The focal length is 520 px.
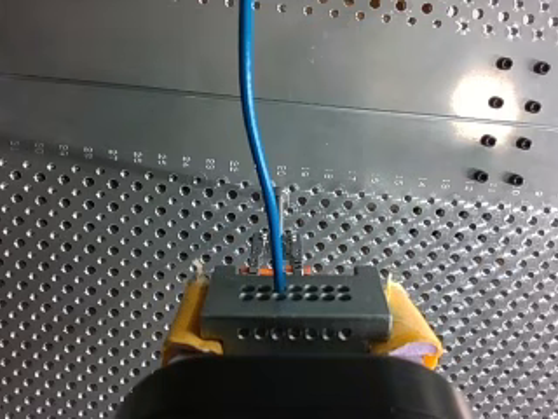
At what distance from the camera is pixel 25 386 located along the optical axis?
501 millimetres

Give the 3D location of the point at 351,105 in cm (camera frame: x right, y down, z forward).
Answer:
(5.9, -8.4, 42.6)

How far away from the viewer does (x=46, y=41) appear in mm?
414

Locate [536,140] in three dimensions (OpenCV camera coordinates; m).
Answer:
(0.212, -0.057, 0.433)

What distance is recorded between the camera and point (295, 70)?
0.419 m

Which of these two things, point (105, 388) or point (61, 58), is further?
point (105, 388)

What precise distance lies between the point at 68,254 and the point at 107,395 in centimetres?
14.6

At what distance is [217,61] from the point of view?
0.417m

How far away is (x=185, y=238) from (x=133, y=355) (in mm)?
128

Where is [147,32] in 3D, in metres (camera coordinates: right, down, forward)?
(-0.101, -0.136, 0.411)

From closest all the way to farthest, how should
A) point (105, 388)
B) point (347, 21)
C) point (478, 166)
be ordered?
1. point (347, 21)
2. point (478, 166)
3. point (105, 388)

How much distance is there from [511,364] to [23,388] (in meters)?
0.464

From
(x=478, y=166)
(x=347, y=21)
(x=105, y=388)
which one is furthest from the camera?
(x=105, y=388)

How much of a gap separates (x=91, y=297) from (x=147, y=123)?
167 millimetres

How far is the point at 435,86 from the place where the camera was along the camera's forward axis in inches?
16.58

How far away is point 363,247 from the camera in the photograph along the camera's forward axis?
46.4cm

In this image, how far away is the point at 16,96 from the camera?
42.6 centimetres

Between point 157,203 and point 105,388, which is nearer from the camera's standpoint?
point 157,203

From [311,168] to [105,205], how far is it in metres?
0.177

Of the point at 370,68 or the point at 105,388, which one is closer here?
the point at 370,68

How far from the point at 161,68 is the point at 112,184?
0.106m

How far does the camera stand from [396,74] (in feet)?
1.373

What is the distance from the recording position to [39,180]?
0.446 m
